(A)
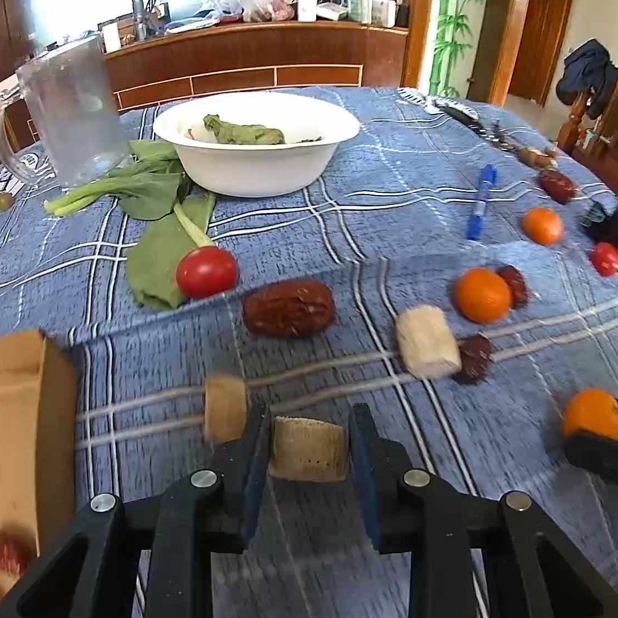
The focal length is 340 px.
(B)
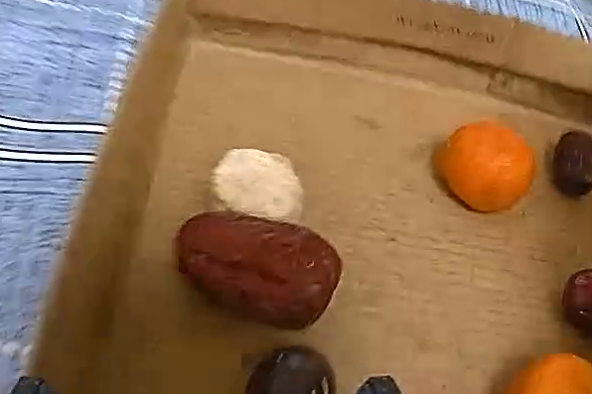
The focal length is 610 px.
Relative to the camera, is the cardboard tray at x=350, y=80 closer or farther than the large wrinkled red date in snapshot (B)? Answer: farther
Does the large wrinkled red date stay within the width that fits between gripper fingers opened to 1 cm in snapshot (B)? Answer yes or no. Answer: no
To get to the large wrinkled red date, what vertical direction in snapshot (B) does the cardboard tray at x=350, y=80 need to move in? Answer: down
